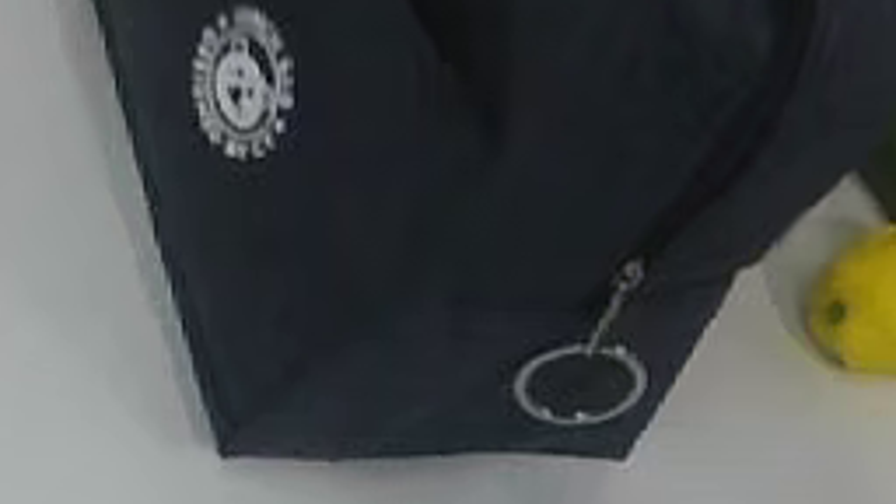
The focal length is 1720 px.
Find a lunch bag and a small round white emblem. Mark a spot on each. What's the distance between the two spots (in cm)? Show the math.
Lunch bag: pixel (488, 36), depth ≈ 33.2 cm
Small round white emblem: pixel (246, 82), depth ≈ 39.7 cm
Gap in the image plane ≈ 5.8 cm
Depth gap = 39.7 − 33.2 = 6.5 cm
Total distance = √(gap in the image plane² + depth gap²) = √(5.8² + 6.5²) = 8.7 cm
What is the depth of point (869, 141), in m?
0.370
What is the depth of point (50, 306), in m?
0.419
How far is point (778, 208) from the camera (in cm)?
37.3
